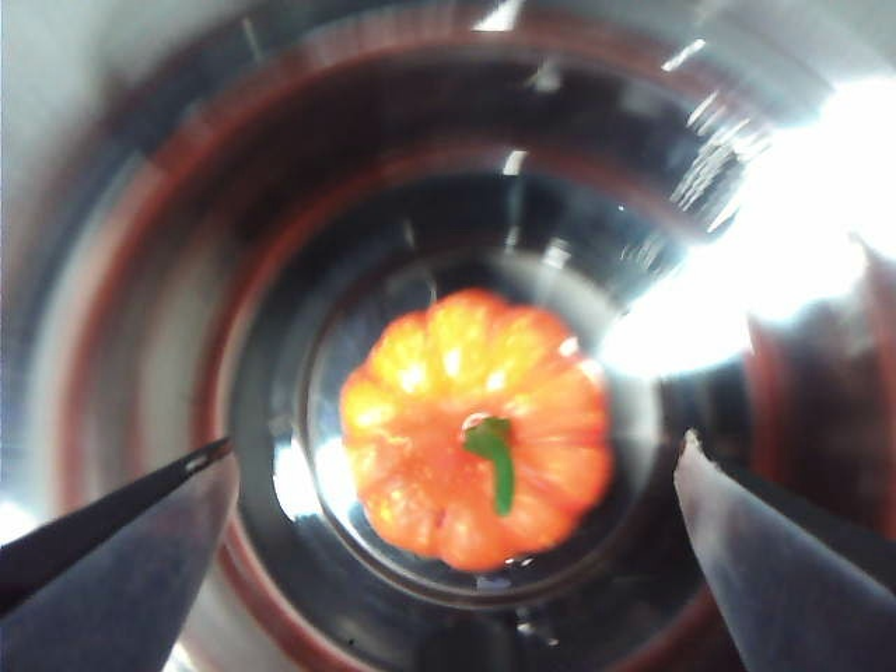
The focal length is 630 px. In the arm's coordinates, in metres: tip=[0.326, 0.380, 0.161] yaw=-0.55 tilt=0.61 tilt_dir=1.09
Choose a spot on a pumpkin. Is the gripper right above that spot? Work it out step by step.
Pumpkin: pixel (472, 429)
Spot straight below the gripper: (463, 461)
Gap right in the picture ~ 0.003 m
Gap up in the picture ~ 0.007 m
Picture right, in the arm's axes = (cos(yaw), sin(yaw)) = (cos(-0.55), sin(-0.55)) = (0.853, -0.523)
Picture up, in the arm's axes = (-sin(yaw), cos(yaw)) = (0.523, 0.853)
Move = gap right * picture right + gap up * picture up = 0.003 * (0.853, -0.523) + 0.007 * (0.523, 0.853) = (0.006, 0.004) m
Target = tip + move = (0.326, 0.380) + (0.006, 0.004) = (0.332, 0.384) m
Distance to move = sqrt(0.006**2 + 0.004**2) = 0.007 m
Lined up (within 0.02 m)? 0.007 < 0.02, so yes
